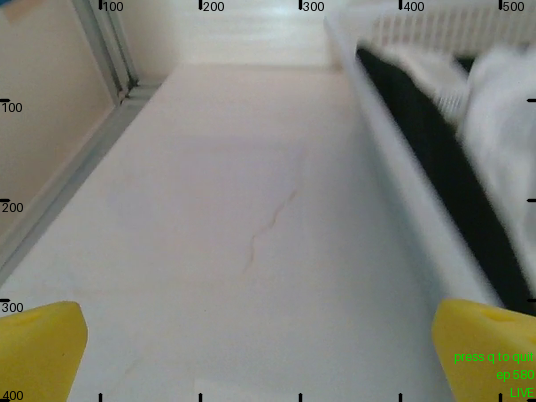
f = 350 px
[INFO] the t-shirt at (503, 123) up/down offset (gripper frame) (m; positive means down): -0.022
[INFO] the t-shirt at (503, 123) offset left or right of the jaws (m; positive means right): +0.137
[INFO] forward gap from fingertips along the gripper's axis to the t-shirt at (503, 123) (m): 0.120
